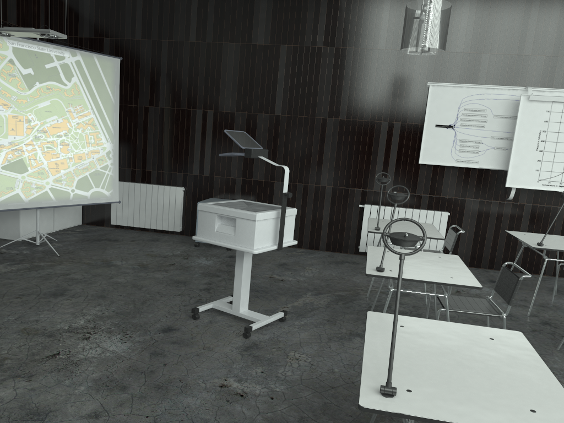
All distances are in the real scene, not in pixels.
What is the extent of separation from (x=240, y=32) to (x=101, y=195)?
9.04 feet

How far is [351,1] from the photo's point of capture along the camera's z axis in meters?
6.11

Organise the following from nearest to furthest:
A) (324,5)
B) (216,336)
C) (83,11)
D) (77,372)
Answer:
(77,372)
(216,336)
(324,5)
(83,11)

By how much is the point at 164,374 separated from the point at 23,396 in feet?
2.47

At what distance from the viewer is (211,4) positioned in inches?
253

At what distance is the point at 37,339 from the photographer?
329 centimetres

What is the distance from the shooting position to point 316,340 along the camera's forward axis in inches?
142

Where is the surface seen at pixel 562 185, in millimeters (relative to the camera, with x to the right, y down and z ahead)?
(3269, -305, 5691)

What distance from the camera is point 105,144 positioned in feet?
19.7

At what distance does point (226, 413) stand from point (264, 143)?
14.3ft

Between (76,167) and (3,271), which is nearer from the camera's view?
(3,271)

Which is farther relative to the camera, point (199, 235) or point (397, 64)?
point (397, 64)

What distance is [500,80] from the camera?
5.88m

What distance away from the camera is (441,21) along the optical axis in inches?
153

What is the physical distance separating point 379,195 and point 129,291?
11.1 feet

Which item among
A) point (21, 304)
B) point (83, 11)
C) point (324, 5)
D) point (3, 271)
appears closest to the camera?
point (21, 304)

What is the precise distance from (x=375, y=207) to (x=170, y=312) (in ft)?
10.6

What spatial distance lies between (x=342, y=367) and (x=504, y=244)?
3818mm

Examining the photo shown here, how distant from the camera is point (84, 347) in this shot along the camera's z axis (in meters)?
3.22

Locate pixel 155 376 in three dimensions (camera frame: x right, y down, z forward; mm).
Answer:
(-756, 986, 2921)

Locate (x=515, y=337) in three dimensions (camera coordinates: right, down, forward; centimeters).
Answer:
(103, 56, 216)

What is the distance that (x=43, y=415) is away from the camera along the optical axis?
2.46 m

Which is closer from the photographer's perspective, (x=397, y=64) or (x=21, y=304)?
(x=21, y=304)
